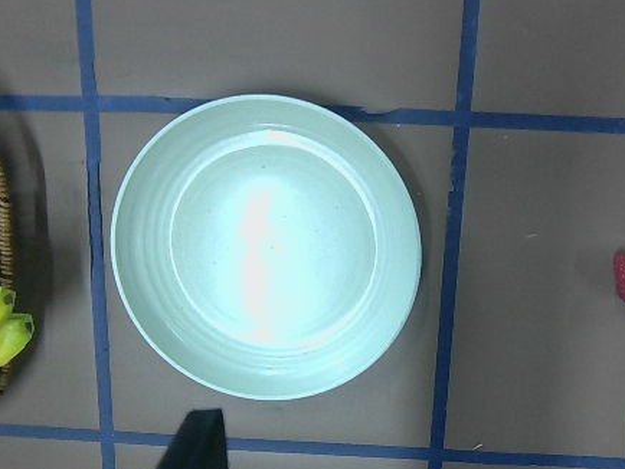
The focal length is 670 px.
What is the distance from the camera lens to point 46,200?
0.462 m

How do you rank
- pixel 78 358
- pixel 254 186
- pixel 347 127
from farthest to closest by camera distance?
pixel 78 358 > pixel 254 186 > pixel 347 127

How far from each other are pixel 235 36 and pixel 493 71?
0.160 metres

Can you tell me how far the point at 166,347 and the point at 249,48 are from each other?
0.198 meters

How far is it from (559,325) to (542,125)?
0.135 metres

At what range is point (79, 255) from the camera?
468 mm

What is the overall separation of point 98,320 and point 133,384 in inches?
2.04

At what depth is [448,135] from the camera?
0.422 m

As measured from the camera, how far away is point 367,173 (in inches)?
16.53

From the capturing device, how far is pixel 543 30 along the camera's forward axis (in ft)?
1.321

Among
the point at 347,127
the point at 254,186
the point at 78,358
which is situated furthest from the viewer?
the point at 78,358

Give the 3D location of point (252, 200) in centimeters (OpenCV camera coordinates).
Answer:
(-3.8, -2.2, 43.9)

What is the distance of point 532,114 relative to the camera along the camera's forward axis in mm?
413

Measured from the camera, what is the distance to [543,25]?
402 millimetres

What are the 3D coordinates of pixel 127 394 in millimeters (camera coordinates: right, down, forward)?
(-130, 113, 486)

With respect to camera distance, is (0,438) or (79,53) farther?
(0,438)

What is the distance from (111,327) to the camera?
476 mm

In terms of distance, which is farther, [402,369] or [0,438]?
[0,438]

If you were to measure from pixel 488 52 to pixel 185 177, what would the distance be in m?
0.205

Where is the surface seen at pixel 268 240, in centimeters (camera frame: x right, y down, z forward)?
(-2.8, 0.4, 44.3)

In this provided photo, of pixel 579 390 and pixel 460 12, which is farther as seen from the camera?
pixel 579 390

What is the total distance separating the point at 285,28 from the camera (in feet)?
1.382

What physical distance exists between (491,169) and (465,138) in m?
0.026
